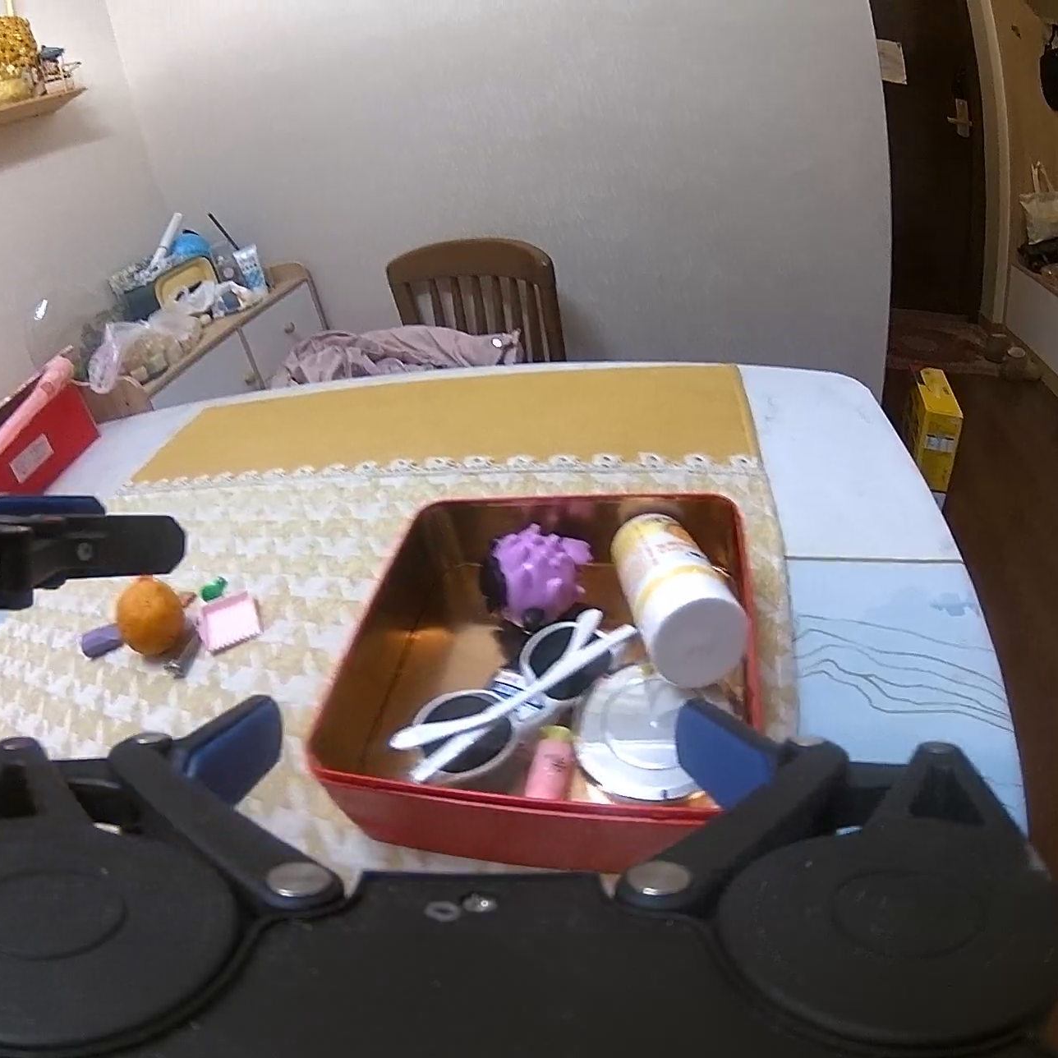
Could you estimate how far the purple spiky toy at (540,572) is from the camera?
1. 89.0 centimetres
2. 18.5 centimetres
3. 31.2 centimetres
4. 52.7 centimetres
3
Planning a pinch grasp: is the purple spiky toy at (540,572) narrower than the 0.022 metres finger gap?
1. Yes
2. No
2
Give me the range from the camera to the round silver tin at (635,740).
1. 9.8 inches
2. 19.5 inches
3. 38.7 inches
1
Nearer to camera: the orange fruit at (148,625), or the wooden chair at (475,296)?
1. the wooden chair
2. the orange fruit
2
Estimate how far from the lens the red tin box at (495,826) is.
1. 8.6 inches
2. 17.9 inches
1
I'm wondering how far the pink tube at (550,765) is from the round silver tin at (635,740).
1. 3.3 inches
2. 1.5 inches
2
